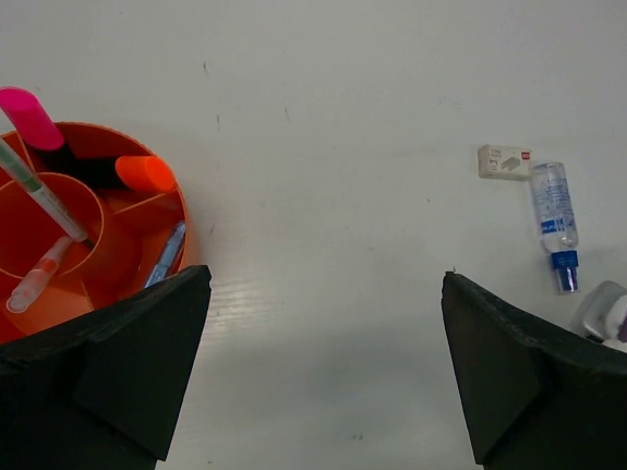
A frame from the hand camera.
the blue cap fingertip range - 0.346 m
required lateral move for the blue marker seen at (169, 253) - left
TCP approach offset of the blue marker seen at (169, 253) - 0.094 m
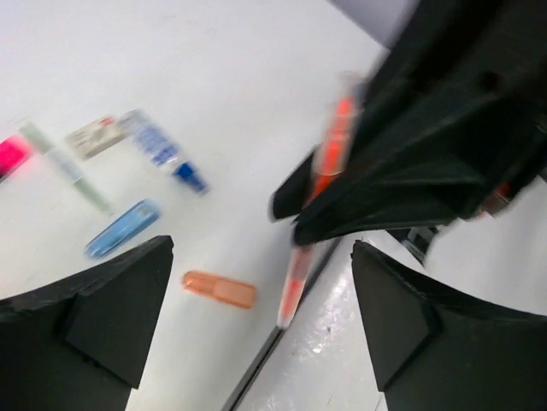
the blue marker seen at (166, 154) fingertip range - 0.300 m
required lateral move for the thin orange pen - right
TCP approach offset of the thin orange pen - 0.009 m
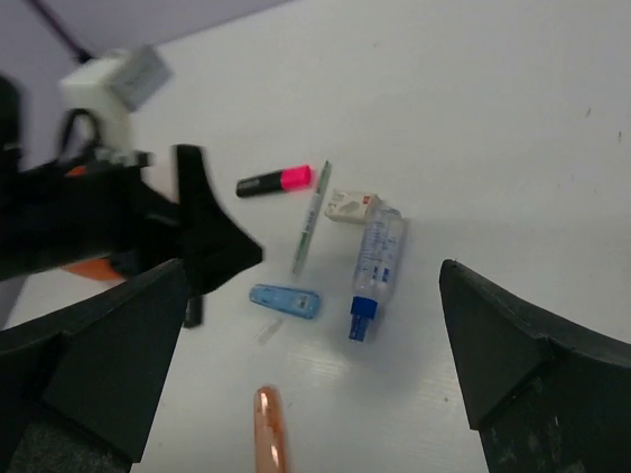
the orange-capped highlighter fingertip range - 0.309 m
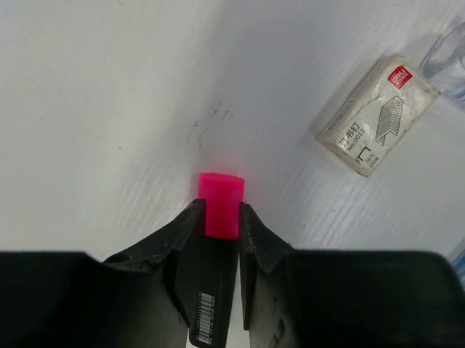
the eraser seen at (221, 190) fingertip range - 0.010 m
